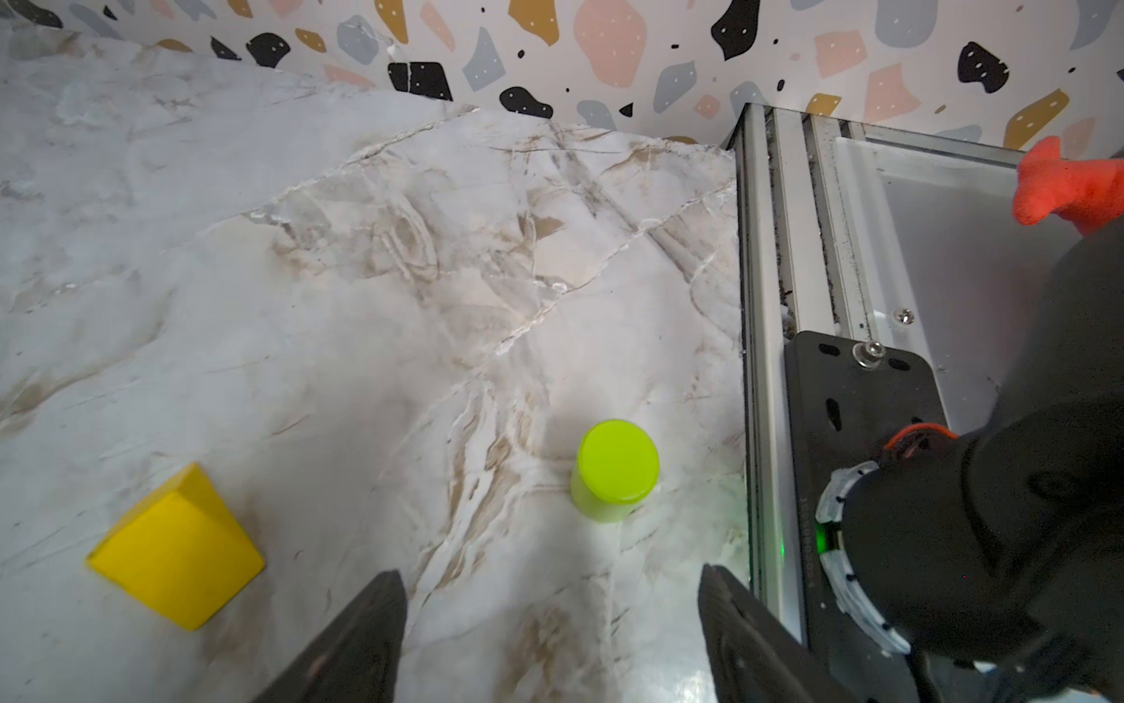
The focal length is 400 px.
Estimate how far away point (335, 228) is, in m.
0.238
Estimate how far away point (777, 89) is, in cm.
31.5
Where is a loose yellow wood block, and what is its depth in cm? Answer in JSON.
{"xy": [176, 548], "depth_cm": 13.8}
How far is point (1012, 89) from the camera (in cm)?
28.4
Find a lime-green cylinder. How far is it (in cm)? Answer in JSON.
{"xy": [613, 472], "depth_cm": 14.0}
